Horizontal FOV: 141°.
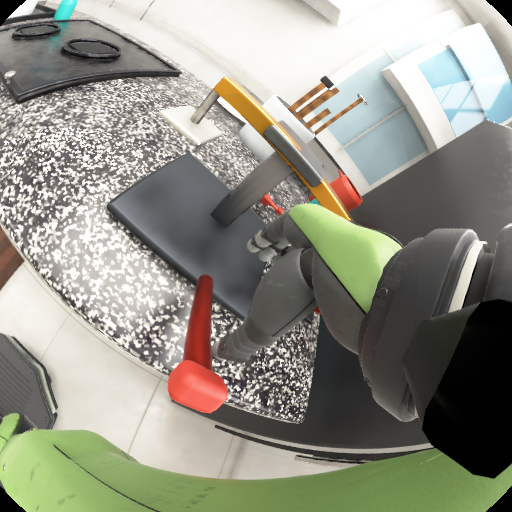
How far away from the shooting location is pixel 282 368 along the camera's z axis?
341 mm

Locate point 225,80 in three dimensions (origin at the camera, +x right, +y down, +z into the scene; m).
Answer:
(-0.037, -0.215, 0.188)

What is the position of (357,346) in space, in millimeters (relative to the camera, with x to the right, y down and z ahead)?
(34, 30, 59)

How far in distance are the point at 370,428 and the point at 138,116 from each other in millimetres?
835

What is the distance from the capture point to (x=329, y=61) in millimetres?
841

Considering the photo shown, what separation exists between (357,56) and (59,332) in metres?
2.291

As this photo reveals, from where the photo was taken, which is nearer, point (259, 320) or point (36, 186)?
point (259, 320)

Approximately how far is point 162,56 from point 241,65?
0.642m

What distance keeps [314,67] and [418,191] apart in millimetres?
1043

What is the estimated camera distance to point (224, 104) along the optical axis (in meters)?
0.666

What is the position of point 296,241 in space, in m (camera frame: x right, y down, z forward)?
(0.022, -0.008, 0.112)

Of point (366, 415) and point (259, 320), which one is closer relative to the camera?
point (259, 320)

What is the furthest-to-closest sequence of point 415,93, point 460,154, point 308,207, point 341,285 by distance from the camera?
point 415,93 > point 460,154 > point 308,207 > point 341,285

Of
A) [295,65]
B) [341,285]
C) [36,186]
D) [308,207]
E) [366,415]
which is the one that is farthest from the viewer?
[295,65]

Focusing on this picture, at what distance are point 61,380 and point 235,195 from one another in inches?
45.19

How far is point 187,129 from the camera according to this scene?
22.2cm

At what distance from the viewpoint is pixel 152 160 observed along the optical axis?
33.5 cm

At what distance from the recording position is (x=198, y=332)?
15.4 cm

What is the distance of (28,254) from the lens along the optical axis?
0.139 metres

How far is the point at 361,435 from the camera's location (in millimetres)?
265

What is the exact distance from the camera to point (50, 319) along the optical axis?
2.059ft

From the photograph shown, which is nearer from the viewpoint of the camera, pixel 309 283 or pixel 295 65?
pixel 309 283

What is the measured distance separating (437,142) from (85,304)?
1.598m
